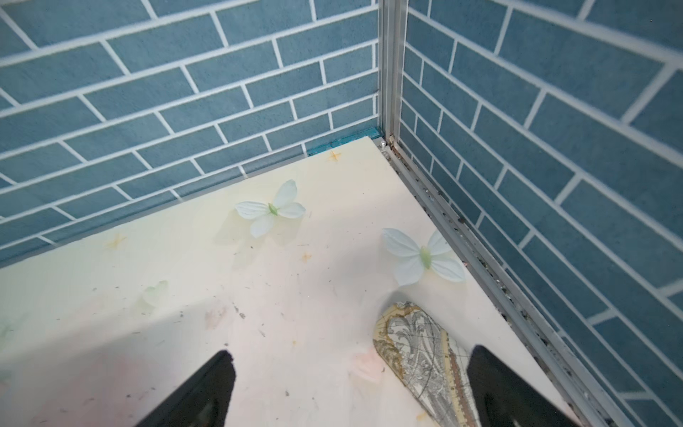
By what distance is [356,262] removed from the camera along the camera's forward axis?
32.2 centimetres

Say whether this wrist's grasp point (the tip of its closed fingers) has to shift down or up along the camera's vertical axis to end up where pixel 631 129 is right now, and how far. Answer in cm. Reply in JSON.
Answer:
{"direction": "up", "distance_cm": 11.4}

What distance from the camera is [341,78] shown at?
0.41 metres

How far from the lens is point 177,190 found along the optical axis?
0.44 meters

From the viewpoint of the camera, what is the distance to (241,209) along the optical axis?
396 millimetres

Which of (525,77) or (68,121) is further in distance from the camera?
(68,121)

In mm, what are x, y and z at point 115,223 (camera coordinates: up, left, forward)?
(0, 412, 427)

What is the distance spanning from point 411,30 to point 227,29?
0.26 m

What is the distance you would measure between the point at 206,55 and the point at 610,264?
50.1cm

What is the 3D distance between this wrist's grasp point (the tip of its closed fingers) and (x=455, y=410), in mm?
170

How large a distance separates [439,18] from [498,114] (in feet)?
0.47

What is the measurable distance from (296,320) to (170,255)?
227mm

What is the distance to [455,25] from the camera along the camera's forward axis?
0.935ft

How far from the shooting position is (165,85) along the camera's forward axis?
32.9 centimetres

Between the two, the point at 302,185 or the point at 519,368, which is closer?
the point at 519,368

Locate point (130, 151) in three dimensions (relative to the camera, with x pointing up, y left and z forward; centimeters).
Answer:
(10.3, 33.2, 36.8)

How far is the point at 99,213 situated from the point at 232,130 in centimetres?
27.0

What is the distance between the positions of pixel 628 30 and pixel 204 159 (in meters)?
0.51

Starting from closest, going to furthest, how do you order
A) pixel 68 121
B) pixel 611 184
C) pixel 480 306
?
1. pixel 611 184
2. pixel 480 306
3. pixel 68 121

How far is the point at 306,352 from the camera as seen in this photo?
26.7 centimetres

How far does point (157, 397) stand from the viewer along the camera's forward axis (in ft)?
0.85

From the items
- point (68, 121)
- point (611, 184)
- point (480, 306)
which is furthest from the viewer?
point (68, 121)

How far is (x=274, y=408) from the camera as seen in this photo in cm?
24.1

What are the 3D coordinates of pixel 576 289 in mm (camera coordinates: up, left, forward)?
(-65, -240, 252)

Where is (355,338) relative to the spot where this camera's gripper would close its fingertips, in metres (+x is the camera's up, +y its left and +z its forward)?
(-0.071, -0.010, 0.176)

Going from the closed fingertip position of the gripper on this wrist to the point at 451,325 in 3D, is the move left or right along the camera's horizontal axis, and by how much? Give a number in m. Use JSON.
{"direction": "right", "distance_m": 0.117}

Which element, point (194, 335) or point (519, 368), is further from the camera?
point (194, 335)
